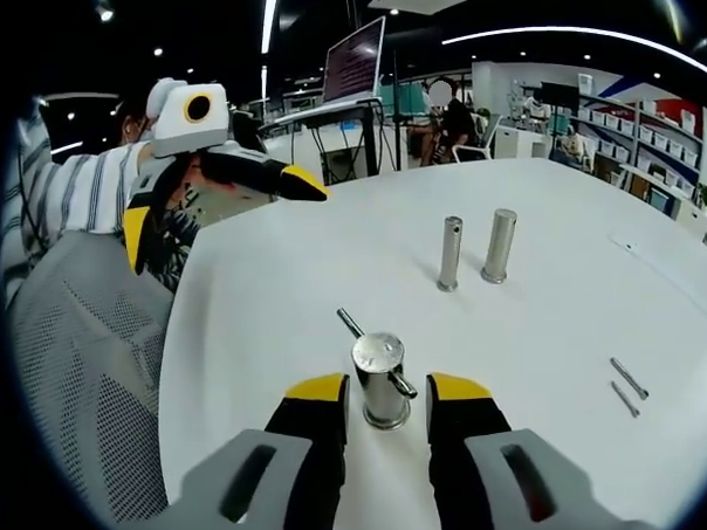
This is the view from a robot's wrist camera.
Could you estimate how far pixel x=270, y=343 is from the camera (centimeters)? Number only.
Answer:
17
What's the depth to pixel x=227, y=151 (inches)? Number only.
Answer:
8
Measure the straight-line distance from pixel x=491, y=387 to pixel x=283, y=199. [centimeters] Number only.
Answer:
45
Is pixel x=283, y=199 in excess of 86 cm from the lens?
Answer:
No.
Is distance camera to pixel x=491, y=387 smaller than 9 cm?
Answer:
No.
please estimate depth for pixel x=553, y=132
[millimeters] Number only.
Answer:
2321
